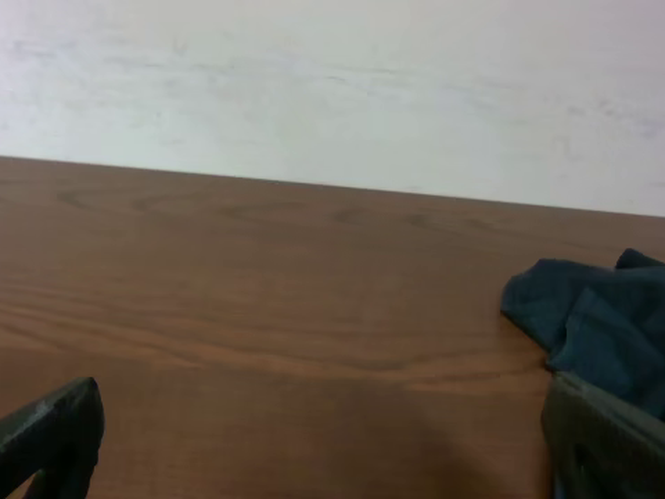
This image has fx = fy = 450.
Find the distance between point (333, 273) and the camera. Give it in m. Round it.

Approximately 0.44 metres

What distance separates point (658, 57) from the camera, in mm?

Approximately 507 millimetres

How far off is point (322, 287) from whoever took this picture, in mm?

Approximately 416 millimetres

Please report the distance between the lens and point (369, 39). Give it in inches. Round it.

Approximately 20 inches

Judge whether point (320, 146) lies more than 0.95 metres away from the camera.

No

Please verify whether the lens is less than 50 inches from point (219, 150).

Yes

